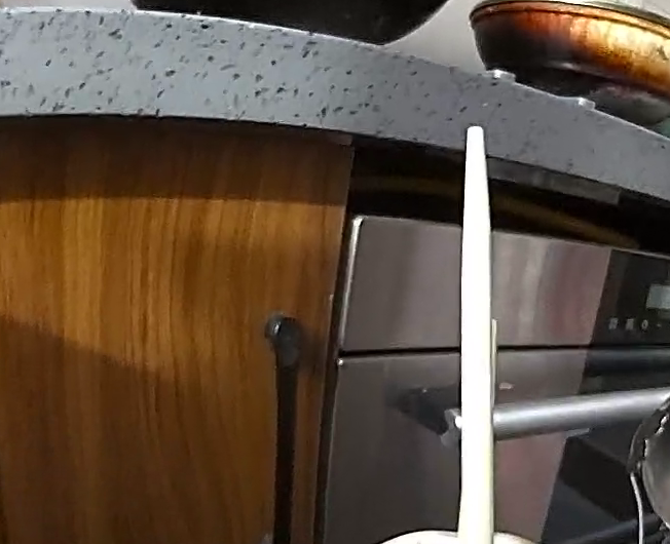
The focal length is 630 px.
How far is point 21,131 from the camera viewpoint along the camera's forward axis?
24.8 cm

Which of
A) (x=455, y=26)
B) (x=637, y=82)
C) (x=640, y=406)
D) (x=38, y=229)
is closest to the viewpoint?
(x=38, y=229)

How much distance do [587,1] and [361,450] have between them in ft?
1.79

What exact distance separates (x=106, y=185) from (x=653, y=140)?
1.054 feet

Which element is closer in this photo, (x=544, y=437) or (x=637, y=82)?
(x=544, y=437)

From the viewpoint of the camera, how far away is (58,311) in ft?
0.89

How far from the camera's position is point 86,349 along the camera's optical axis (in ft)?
0.92

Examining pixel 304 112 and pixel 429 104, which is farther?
pixel 429 104

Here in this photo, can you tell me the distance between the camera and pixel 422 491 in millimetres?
389

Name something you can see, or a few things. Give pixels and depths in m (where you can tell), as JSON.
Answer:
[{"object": "cream chopstick", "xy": [478, 357]}, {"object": "frying pan", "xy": [586, 44], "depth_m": 0.633}, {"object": "speckled counter", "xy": [21, 60], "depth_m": 0.218}]

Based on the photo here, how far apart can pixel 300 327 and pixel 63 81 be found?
0.17m

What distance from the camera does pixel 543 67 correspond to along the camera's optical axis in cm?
68.6

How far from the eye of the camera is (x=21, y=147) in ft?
0.82

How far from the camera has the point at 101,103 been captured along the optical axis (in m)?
0.24

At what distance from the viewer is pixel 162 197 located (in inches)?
11.17

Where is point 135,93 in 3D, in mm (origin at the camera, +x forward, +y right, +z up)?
(241, -82, 74)

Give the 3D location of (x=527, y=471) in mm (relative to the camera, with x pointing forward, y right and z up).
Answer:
(429, 139, -144)

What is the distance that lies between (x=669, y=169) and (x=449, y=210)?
0.16m
